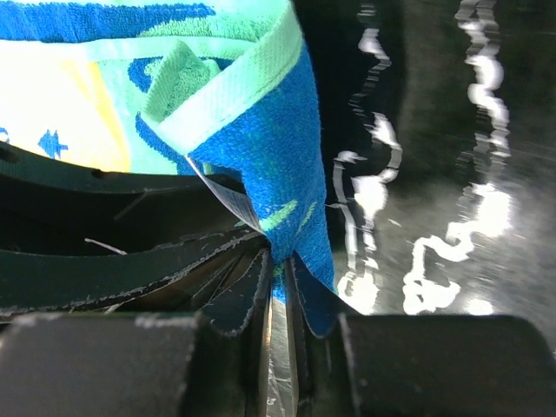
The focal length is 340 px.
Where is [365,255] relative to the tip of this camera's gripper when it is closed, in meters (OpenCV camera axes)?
(0.045, 0.003, 0.028)

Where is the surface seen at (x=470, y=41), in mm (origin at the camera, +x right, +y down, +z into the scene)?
(63, -57, 112)

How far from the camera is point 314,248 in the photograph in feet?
0.456

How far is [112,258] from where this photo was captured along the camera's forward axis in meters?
0.107

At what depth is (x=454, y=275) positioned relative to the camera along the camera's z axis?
0.157 metres

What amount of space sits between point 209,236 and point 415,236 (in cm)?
9.4

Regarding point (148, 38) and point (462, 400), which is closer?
point (462, 400)

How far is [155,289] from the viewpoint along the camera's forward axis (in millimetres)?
105

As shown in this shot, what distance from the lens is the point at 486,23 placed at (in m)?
0.108

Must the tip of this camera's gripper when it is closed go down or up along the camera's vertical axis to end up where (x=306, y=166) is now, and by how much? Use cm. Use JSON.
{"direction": "up", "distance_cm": 3.4}

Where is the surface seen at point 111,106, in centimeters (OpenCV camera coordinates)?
(-10.3, -6.4, 20.4)

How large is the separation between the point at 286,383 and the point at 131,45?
0.267 meters

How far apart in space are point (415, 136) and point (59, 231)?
0.478 feet

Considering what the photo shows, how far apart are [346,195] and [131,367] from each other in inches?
5.58

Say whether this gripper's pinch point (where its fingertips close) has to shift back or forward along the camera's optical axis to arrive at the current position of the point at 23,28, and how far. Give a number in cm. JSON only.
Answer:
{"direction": "forward", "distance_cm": 6.0}

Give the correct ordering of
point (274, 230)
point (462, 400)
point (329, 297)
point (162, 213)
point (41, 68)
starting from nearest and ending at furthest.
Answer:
1. point (462, 400)
2. point (329, 297)
3. point (274, 230)
4. point (162, 213)
5. point (41, 68)

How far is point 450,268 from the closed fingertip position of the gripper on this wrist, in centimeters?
8.0

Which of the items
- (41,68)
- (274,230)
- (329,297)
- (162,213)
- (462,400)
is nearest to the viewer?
(462,400)

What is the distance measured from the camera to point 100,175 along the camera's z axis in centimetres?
13.8

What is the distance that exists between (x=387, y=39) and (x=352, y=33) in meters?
0.013

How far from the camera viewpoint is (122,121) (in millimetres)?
205

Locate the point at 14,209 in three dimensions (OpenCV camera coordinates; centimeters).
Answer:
(-9.5, -0.1, 11.9)

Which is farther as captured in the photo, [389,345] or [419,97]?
[419,97]

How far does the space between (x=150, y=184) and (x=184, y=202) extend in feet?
0.053

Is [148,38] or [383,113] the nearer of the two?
[383,113]

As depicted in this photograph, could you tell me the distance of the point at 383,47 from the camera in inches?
4.93

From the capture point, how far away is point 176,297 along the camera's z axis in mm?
109
